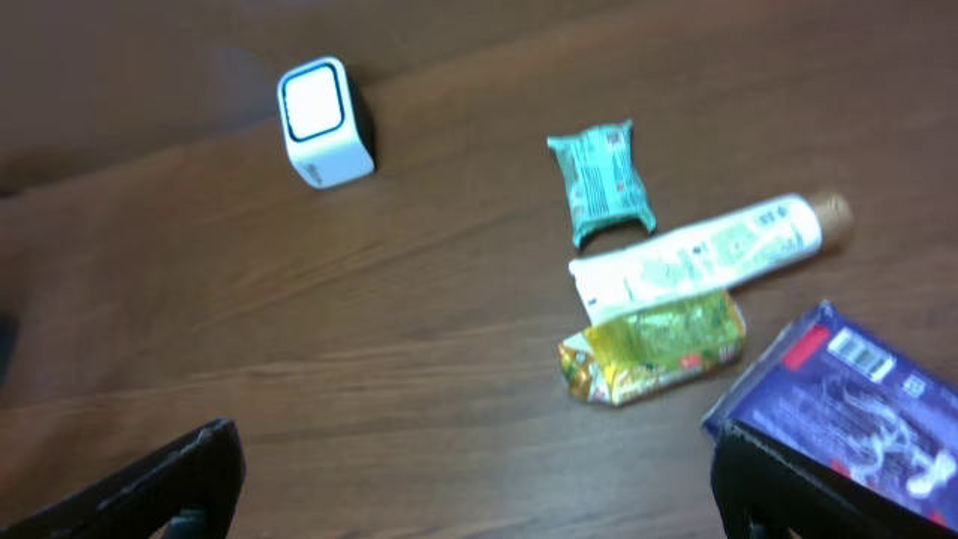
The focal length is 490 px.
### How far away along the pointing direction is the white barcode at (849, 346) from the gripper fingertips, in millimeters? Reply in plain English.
The remaining forward travel before the fingers are even with the white barcode at (849, 346) is 191 mm.

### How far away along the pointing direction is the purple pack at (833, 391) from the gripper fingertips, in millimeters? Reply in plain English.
The remaining forward travel before the fingers are even with the purple pack at (833, 391) is 170 mm.

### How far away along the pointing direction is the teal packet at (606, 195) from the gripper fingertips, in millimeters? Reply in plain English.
The remaining forward travel before the fingers are even with the teal packet at (606, 195) is 366 mm.

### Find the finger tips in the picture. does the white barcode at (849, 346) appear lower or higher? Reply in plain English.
In the picture, the white barcode at (849, 346) appears higher than the finger tips.

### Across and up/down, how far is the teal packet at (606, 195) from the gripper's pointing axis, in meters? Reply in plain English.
The sideways and vertical offset from the gripper's axis to the teal packet at (606, 195) is 0.120 m right and 0.055 m down.

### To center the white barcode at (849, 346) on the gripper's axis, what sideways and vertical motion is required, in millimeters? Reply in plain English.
To center the white barcode at (849, 346) on the tool axis, the gripper moves 240 mm right and 104 mm down.

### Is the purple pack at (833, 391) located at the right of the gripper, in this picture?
Yep.

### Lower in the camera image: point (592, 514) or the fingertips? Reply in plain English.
Point (592, 514) is lower in the camera image.

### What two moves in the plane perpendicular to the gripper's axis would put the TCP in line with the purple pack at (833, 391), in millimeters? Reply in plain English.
The sideways and vertical offset from the gripper's axis to the purple pack at (833, 391) is 222 mm right and 124 mm down.

